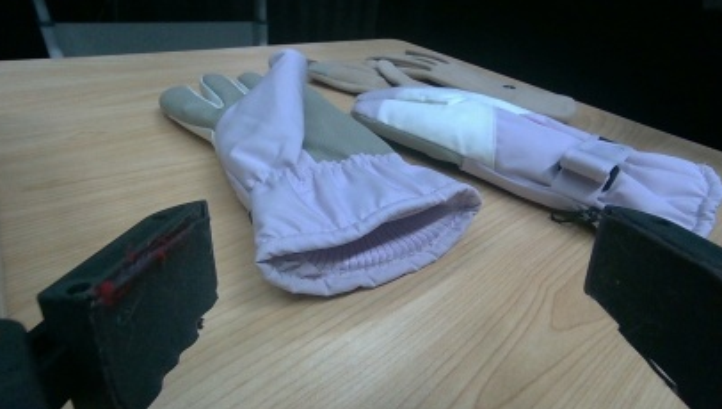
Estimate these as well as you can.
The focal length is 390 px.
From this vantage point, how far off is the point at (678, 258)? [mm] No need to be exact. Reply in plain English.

Approximately 66 millimeters.

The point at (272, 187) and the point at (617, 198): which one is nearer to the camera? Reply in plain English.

Pretty sure it's the point at (272, 187).

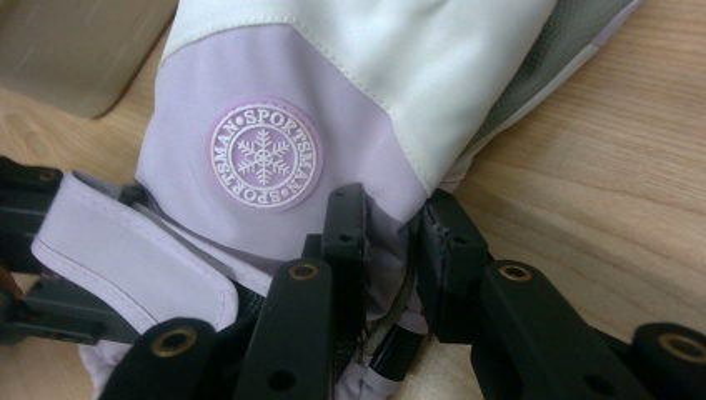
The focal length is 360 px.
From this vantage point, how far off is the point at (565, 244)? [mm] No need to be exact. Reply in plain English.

Approximately 113 millimeters.

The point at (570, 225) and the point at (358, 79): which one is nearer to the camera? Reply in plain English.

Pretty sure it's the point at (358, 79).

